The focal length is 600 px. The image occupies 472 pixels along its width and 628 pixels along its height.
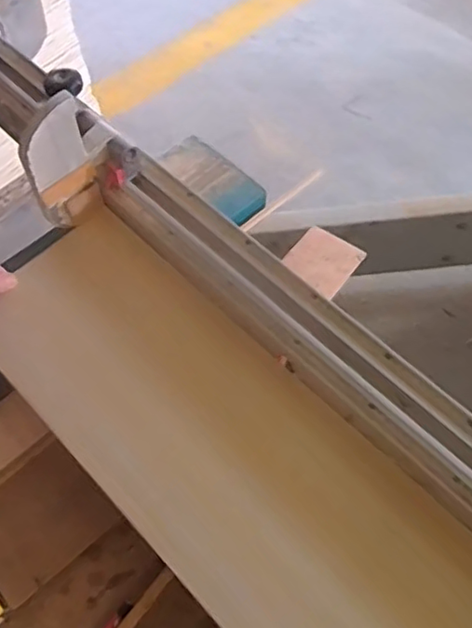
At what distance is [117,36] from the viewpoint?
1.959m

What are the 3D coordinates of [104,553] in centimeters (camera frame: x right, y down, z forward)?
(-13.1, 23.9, 59.5)

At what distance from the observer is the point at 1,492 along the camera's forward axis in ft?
2.007

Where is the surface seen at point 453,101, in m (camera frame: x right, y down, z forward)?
(0.661, -0.644, 1.869)

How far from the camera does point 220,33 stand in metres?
1.990

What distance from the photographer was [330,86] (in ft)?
6.178

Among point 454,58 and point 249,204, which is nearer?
point 249,204

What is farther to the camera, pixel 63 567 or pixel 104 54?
pixel 104 54

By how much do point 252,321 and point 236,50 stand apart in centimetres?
154.2

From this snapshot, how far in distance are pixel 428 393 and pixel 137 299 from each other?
13.74 inches

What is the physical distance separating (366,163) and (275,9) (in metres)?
0.666

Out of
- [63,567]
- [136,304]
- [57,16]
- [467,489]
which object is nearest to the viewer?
[467,489]

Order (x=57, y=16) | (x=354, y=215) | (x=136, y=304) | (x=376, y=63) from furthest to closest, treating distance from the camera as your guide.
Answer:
1. (x=376, y=63)
2. (x=57, y=16)
3. (x=354, y=215)
4. (x=136, y=304)

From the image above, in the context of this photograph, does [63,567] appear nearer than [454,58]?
Yes

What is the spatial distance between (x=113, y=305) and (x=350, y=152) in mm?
1251

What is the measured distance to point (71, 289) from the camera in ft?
2.339

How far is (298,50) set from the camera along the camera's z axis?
1940 millimetres

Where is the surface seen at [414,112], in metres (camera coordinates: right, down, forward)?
(0.539, -0.609, 1.854)

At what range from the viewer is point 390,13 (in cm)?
205.5

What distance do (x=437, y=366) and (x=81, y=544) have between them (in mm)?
1075

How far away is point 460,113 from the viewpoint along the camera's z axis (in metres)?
1.839

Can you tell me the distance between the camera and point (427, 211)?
1.298 meters

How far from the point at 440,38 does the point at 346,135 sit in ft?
1.844
